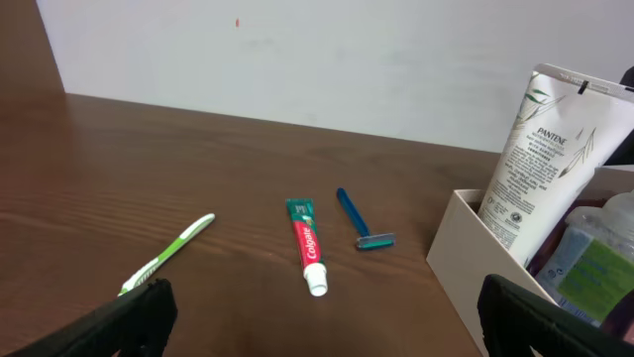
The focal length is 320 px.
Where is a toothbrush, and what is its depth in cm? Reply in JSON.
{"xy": [157, 263], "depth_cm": 30.1}
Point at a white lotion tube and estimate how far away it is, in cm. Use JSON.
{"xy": [573, 125], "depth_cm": 20.9}
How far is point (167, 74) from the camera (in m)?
0.60
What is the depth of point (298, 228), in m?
0.35
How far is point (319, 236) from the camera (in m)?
0.36
